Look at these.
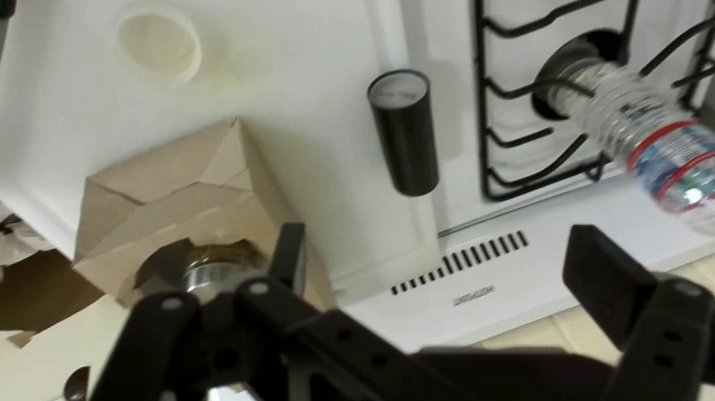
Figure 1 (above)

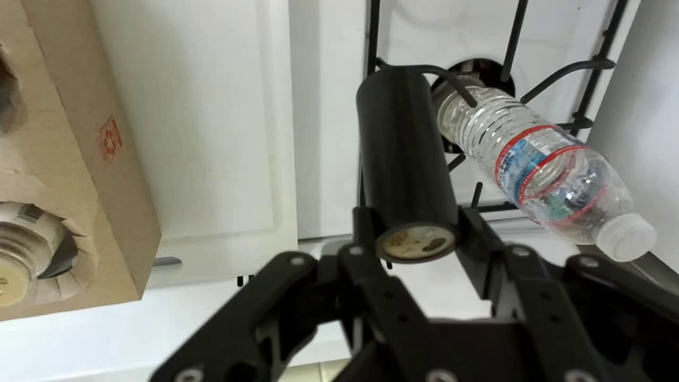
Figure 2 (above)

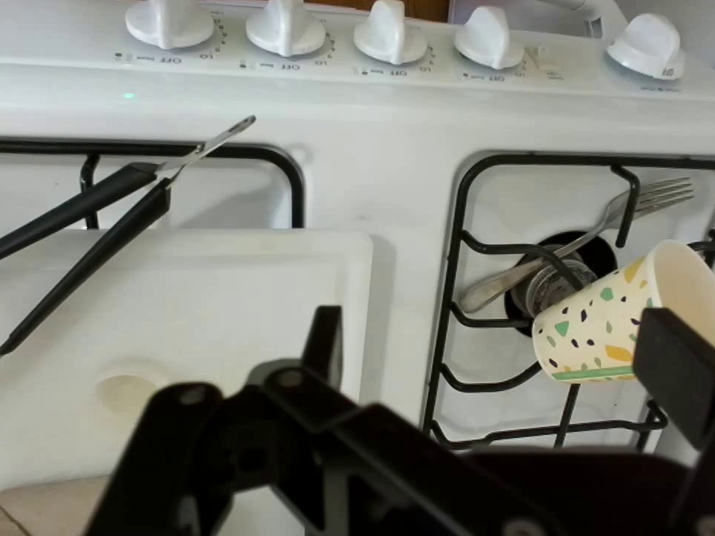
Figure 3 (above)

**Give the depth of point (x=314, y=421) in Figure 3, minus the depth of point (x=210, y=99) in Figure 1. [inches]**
-7.9 in

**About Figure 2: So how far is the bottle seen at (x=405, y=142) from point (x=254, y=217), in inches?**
8.5 in

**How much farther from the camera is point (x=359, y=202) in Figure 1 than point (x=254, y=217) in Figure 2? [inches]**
2.4 in

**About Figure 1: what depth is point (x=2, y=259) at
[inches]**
22.1 in

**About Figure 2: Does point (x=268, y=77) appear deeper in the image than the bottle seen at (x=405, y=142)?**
yes

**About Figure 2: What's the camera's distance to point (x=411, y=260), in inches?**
6.7 in

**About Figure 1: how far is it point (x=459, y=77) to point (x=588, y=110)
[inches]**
5.0 in

